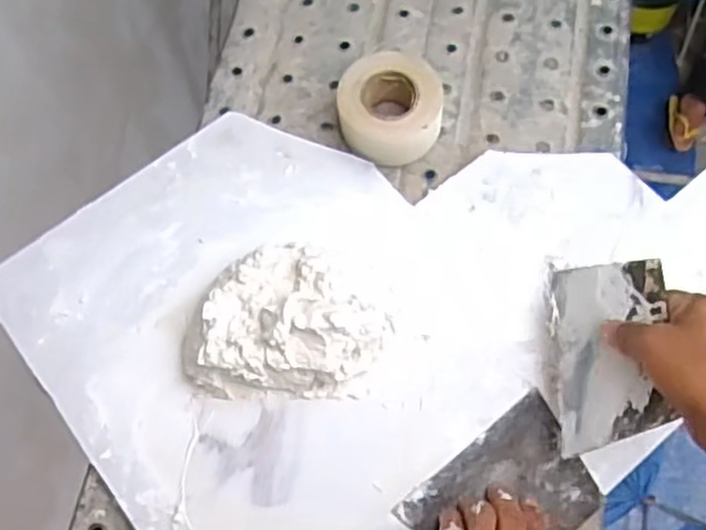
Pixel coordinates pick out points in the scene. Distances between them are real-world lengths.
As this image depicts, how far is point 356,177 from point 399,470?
289mm

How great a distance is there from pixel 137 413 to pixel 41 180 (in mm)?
1129

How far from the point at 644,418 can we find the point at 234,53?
572 mm

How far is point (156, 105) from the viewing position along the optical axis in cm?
227.8

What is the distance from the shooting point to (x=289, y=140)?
2.428 feet

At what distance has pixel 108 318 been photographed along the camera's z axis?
668mm

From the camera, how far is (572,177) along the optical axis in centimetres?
70.3

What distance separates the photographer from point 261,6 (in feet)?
2.750

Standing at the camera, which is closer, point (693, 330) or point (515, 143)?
point (693, 330)

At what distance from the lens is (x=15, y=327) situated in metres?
0.677

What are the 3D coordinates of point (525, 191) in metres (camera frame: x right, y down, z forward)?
(0.169, -0.072, 0.701)

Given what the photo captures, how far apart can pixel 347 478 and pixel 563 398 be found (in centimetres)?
18.9

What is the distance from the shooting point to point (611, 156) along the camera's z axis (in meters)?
0.716

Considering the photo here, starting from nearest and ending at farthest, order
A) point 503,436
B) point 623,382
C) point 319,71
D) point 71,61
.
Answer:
point 623,382 < point 503,436 < point 319,71 < point 71,61

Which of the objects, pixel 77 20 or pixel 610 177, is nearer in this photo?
pixel 610 177

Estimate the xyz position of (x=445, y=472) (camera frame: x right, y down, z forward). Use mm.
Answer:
(77, 172, 595)

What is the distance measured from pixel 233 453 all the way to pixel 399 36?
0.485 meters

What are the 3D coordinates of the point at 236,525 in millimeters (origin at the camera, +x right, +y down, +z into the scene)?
(-94, 212, 585)

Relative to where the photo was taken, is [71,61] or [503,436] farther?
[71,61]

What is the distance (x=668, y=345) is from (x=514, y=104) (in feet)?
1.206

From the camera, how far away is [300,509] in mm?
588

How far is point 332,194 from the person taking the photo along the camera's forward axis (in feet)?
2.340

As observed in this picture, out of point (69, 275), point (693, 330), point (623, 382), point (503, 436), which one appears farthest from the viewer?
point (69, 275)
